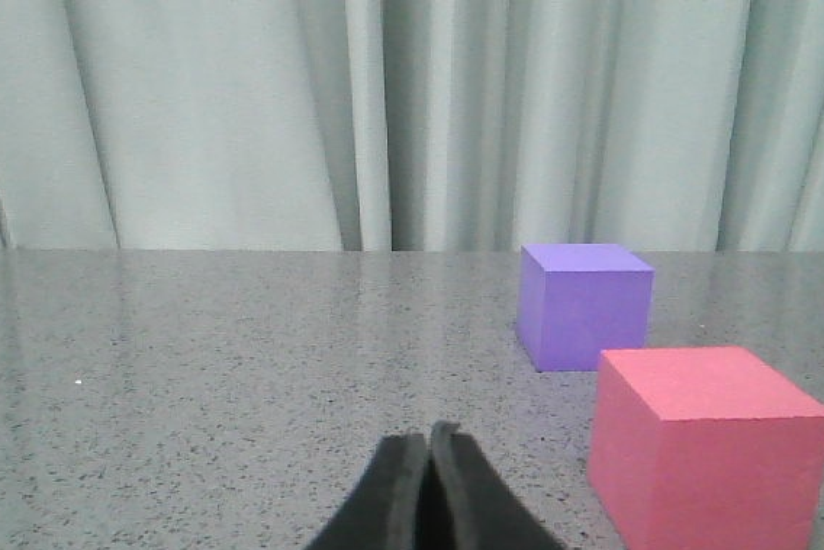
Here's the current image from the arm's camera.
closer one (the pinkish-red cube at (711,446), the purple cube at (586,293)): pinkish-red cube
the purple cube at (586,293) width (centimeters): 7.9
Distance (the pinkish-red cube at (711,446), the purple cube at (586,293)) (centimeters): 16.7
